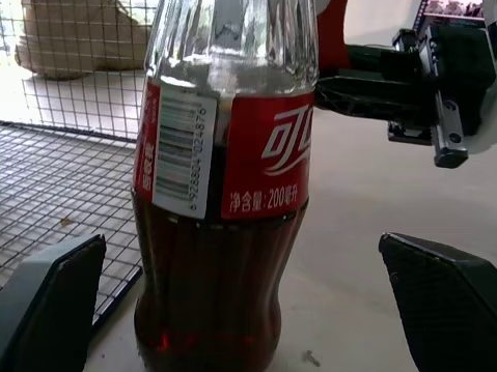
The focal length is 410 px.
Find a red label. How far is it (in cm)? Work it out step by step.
Position in the image: (267, 168)
Opposite edges: (263, 217), (271, 98)
Span in pixels = √((271 - 263)² + (217 - 98)²) = 119 px
Actual span ≈ 3.2 cm
Depth = focal length · actual span / span in pixels = 410 · 3.2 / 119 = 11.0 cm
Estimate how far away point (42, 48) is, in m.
0.550
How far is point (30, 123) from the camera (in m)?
0.388
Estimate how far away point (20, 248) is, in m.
0.215
